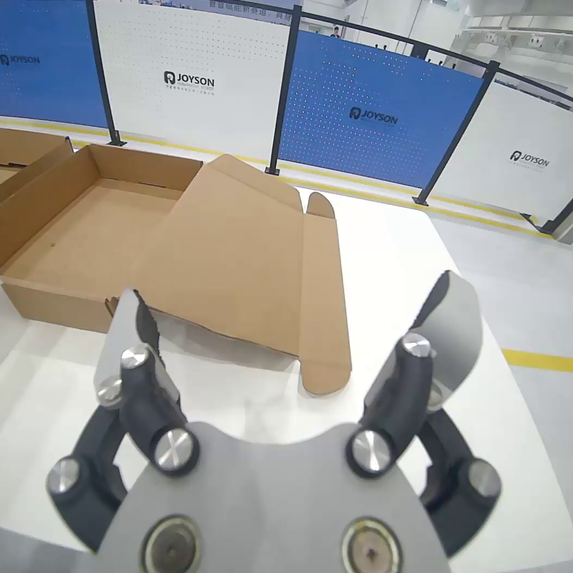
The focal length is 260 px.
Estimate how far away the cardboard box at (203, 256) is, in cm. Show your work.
Physical size: about 48.2 cm
Edge pixels: (2, 203), (343, 293)
Apparent size = sqrt((343 - 2)^2 + (293 - 203)^2) = 353 px
Depth = focal length * physical size / apparent size = 260 * 48.2 / 353 = 35.5 cm
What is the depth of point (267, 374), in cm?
28.6
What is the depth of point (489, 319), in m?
1.51
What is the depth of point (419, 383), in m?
0.07
